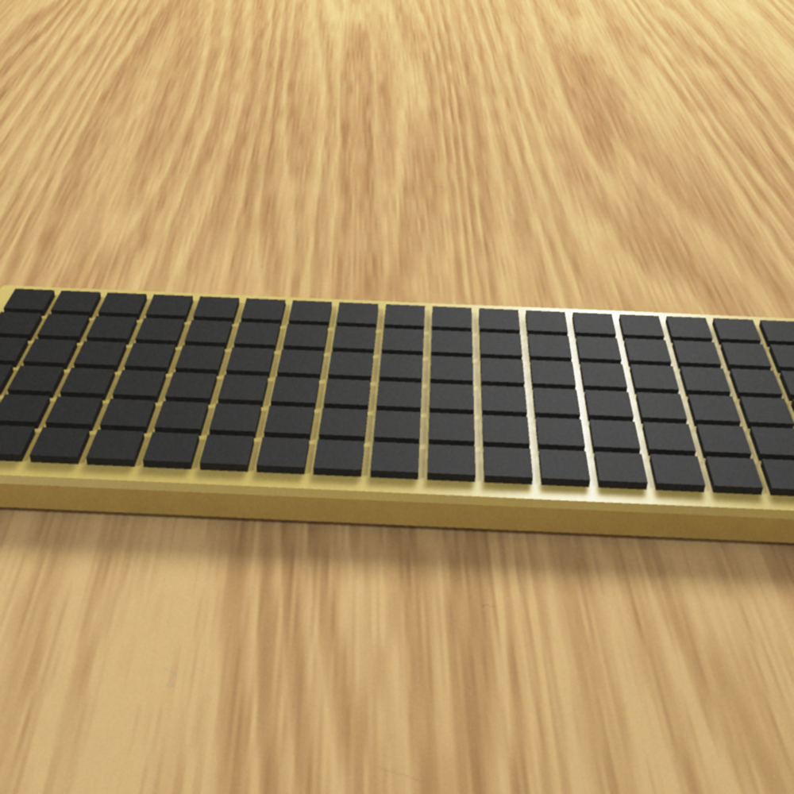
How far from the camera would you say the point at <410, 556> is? About 15.6 inches
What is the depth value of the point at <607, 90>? About 29.9 inches
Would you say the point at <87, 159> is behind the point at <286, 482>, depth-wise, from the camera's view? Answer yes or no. Yes
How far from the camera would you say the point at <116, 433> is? About 16.5 inches
